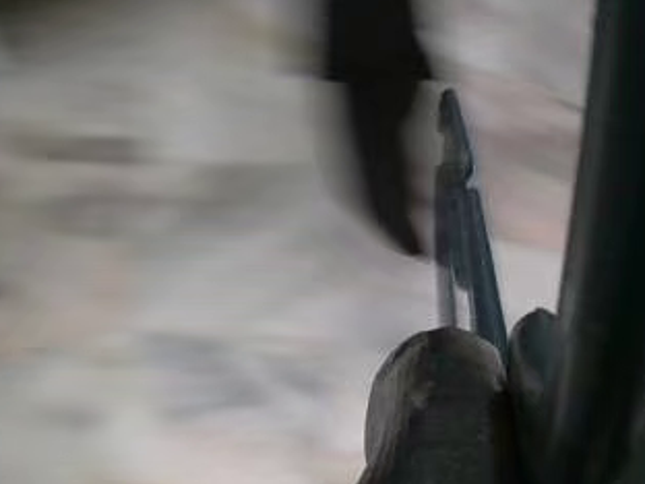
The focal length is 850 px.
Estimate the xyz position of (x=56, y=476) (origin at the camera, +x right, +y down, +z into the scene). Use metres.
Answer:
(-0.276, 0.248, 0.910)

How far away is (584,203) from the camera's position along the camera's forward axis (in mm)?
59

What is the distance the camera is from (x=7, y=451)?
94.1 centimetres

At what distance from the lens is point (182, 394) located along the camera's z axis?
94.9cm

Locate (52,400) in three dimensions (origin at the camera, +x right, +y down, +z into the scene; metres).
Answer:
(-0.296, 0.179, 0.974)

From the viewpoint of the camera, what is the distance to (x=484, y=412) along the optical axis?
0.067 meters

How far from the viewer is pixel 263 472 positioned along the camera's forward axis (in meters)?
0.867

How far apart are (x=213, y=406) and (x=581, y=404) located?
90.0 centimetres

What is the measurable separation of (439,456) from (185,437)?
2.900 ft

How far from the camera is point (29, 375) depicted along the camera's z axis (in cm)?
100.2

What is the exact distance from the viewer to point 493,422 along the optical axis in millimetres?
66

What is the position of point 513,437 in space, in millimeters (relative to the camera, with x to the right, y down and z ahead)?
(16, 16, 66)

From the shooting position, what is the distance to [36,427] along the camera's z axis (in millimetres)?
954

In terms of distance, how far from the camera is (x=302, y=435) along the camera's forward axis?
2.909 ft
